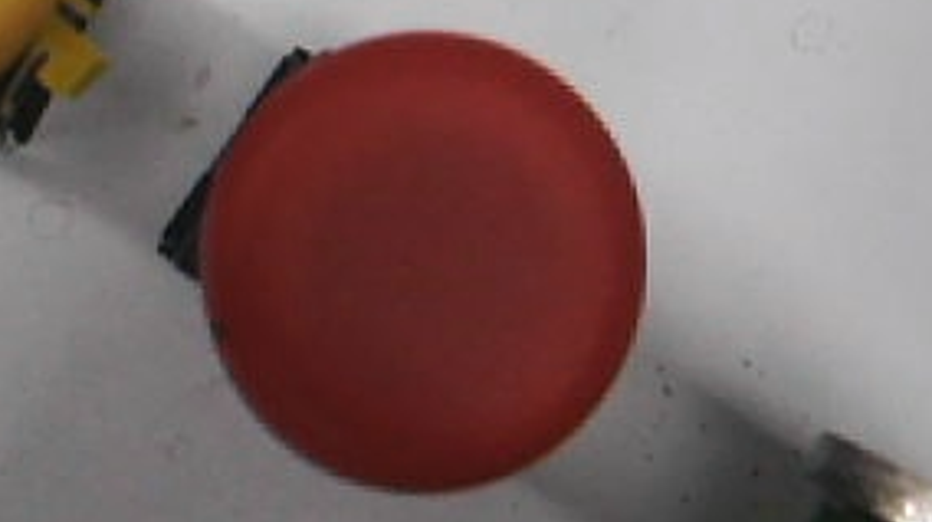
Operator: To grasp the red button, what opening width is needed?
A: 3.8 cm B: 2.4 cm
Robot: A
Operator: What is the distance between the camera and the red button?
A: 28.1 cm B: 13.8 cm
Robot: B
